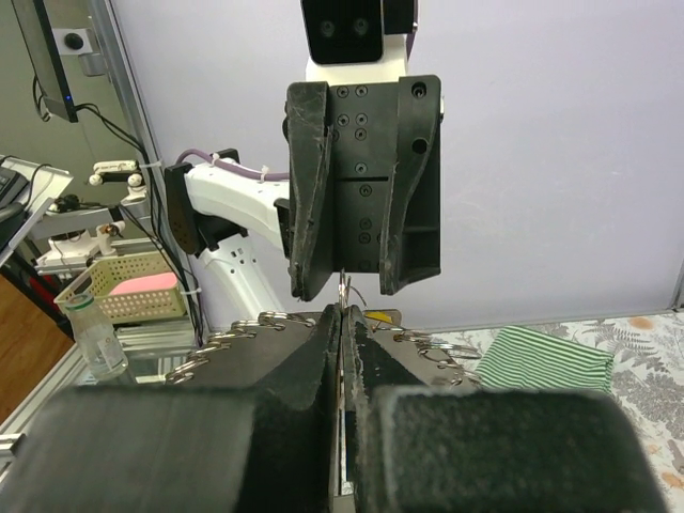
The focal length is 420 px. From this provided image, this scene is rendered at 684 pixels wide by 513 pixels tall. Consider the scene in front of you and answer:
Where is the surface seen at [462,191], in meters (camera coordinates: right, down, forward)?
(0.215, -0.128, 0.771)

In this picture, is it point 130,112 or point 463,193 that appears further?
point 463,193

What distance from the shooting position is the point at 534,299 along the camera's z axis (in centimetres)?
87.7

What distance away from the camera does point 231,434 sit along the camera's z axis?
0.03 metres

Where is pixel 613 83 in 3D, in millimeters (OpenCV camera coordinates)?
(444, -294, 684)

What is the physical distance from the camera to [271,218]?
0.39 m

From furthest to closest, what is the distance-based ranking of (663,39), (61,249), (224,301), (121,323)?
(61,249) > (121,323) > (224,301) > (663,39)

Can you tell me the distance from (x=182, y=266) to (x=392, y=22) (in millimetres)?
710

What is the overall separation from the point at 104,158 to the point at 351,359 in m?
2.52

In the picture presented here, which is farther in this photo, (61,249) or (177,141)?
(61,249)

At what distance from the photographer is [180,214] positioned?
50.8 cm

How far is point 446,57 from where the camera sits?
26.27 inches

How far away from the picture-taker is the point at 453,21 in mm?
644

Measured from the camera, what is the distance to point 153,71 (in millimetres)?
674

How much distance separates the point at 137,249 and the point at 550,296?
117.6 cm

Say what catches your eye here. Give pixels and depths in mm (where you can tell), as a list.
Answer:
- striped cloth (546, 359): 712 mm
- thin ring (343, 283)

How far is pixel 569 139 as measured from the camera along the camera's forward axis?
0.73 metres

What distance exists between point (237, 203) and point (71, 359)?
0.68 metres
